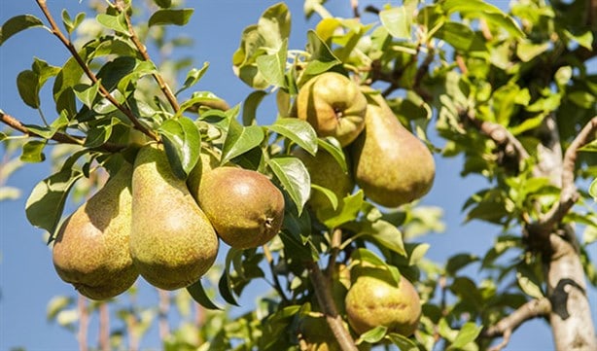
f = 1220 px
What would the ripe pear seen at <167, 226> measure tip to tip? A rough figure will do. Tell me briefly. It measures roughly 11 centimeters.
What is the longest dimension of the pear cluster seen at <163, 224>? A rough figure will do. Tell me briefly. Approximately 17 centimeters.
I need to know which of the green leaf seen at <51, 199> and the pear cluster seen at <163, 224> is farther from the camera. Tell me briefly. The farther one is the green leaf.
will need to grip the oval leaf seen at <181, 144>, how wide is it
A rough figure will do. Tell me briefly. Close to 3 centimeters.
